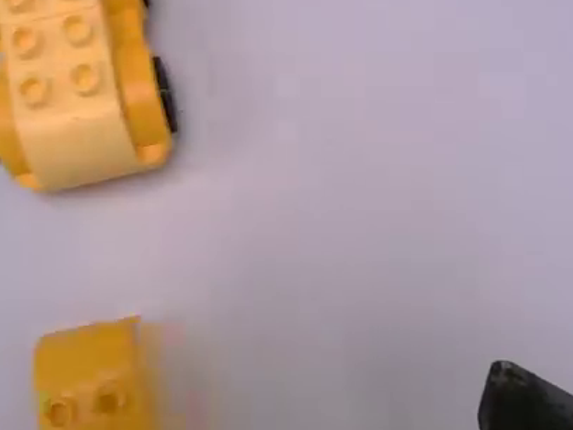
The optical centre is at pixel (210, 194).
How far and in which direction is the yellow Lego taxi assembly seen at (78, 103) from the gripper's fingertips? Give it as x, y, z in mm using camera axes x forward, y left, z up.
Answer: (69, 40, 62)
